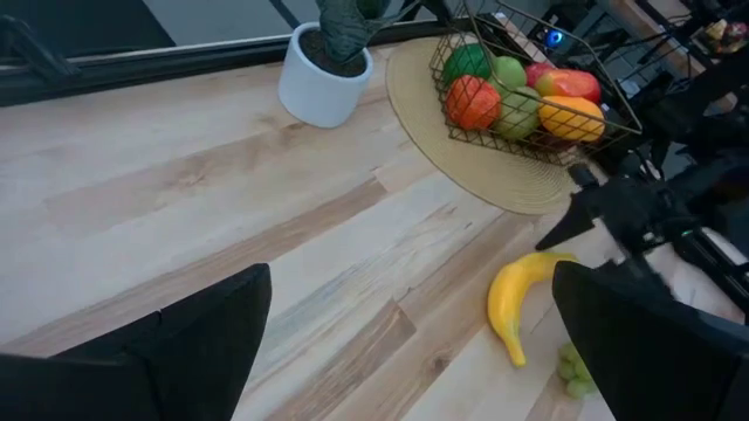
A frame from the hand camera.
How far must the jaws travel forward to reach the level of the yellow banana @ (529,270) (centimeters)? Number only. 28.5
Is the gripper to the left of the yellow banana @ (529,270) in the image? yes
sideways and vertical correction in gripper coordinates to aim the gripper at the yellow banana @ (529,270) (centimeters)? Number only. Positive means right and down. 16.0, 15.0
